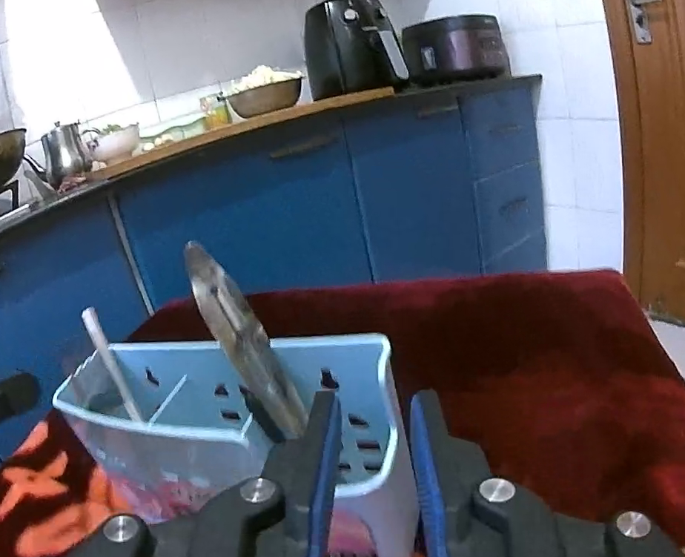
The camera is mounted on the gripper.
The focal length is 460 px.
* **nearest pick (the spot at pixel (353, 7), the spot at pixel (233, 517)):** spot at pixel (233, 517)
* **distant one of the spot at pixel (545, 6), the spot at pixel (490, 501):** spot at pixel (545, 6)
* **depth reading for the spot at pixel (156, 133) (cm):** 102.6
